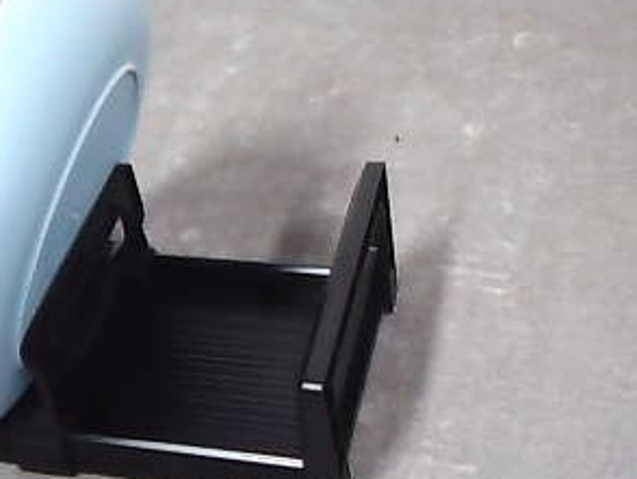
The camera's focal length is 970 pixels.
> What depth would a depth sensor at the camera report for point (562,226)? (in centimeters)
46.6
> Depth to point (393,105), please. (in centimeters)
55.2
> What's the range from the camera to point (380,471)? (in centimeters)
37.9
> What's the camera's distance to point (33,226)? (in centimeters)
29.8
